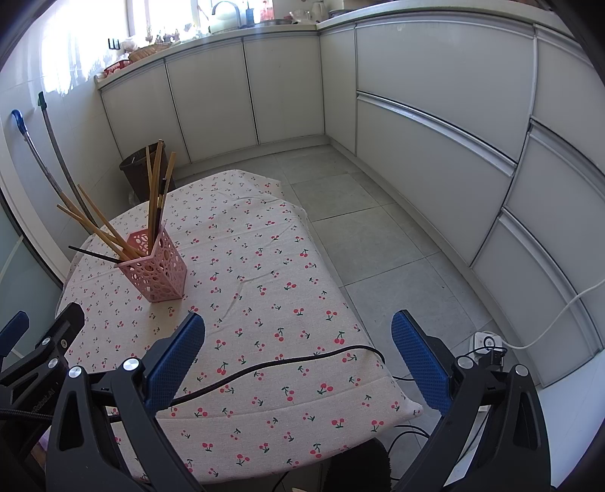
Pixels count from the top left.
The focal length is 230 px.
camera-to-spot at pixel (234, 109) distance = 41.6 inches
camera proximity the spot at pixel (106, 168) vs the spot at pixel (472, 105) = the spot at pixel (472, 105)
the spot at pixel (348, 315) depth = 11.9 inches
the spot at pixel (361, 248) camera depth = 29.4 inches
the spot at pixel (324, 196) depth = 38.4 inches
